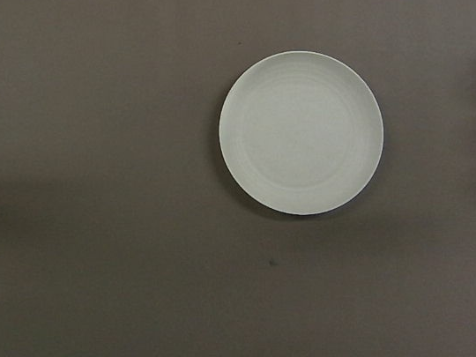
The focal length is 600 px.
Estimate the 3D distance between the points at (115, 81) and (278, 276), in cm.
35.5
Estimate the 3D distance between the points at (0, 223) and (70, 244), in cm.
10.3
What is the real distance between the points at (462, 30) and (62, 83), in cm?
58.2
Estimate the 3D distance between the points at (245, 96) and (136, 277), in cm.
29.4
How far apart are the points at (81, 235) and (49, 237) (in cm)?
4.5
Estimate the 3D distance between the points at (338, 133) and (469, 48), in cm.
23.2
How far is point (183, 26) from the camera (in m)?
0.88
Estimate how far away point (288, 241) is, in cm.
83.9
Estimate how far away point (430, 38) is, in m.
0.88
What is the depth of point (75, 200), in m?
0.84
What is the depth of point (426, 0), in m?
0.88
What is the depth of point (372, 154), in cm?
83.1
